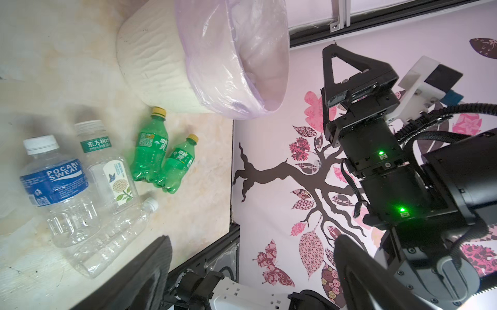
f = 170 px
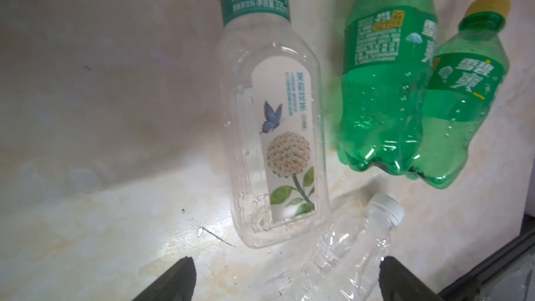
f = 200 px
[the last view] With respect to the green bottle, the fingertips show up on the left side of the frame.
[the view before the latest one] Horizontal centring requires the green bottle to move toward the right.
